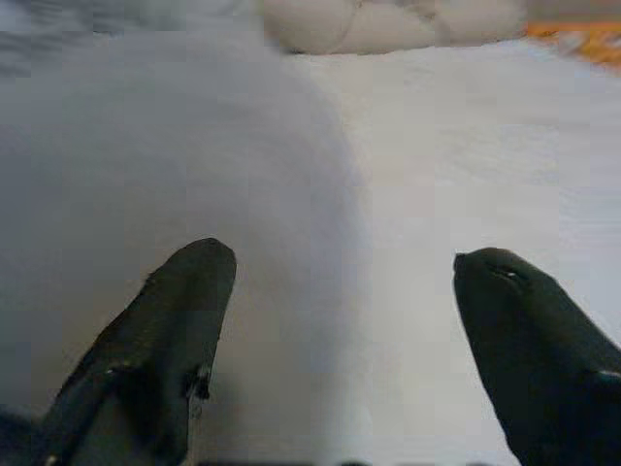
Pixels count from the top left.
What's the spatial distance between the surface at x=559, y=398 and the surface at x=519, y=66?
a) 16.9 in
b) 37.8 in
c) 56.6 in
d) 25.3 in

b) 37.8 in

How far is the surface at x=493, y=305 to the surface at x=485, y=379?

0.7 in

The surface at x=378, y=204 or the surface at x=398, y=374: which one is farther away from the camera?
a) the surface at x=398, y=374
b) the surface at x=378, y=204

b) the surface at x=378, y=204

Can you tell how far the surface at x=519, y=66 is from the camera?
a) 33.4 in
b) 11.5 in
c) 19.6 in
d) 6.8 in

a) 33.4 in

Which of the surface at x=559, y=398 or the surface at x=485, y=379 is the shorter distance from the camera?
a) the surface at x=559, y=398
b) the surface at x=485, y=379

a) the surface at x=559, y=398

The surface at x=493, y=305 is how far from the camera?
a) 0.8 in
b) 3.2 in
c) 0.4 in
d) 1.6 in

b) 3.2 in

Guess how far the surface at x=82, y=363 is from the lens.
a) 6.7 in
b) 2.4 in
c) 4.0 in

b) 2.4 in

